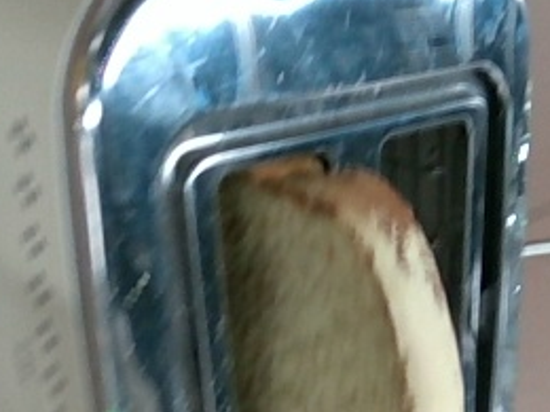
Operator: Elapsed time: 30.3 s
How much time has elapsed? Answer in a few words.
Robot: 30.3 s
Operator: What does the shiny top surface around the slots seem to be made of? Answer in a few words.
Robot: Polished metal
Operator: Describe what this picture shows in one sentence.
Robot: A close-up view from above of a shiny toaster with a slice of bread sitting in one of its slots.
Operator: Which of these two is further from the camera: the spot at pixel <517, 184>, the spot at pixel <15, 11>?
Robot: the spot at pixel <517, 184>
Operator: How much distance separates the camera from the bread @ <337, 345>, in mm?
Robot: 192 millimeters
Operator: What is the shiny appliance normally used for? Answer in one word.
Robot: Toasting
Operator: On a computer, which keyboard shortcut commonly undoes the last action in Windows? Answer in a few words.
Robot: Ctrl + Z
